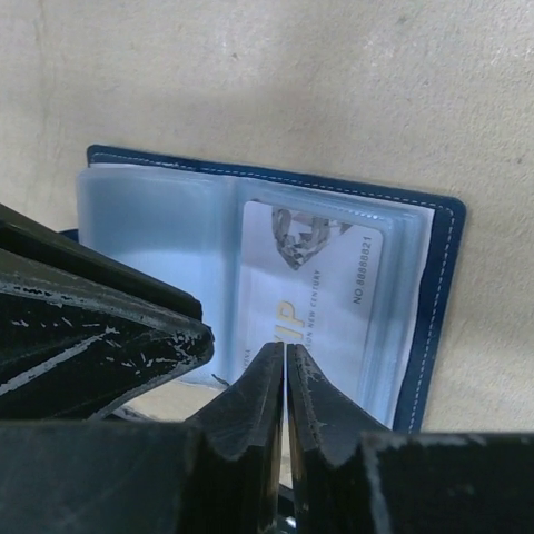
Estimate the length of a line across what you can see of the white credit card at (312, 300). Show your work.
Real span ≈ 5.3 cm
Edge pixels: (238, 288), (371, 310)
Apparent span = √((371 - 238)² + (310 - 288)²) = 135 px
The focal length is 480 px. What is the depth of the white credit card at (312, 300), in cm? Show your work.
Distance = focal length × real span / apparent span = 480 × 5.3 / 135 = 18.8 cm
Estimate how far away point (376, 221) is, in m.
0.161
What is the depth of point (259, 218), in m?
0.179
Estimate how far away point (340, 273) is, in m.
0.171
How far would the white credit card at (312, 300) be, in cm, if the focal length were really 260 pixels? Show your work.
Distance = focal length × real span / apparent span = 260 × 5.3 / 135 = 10.2 cm
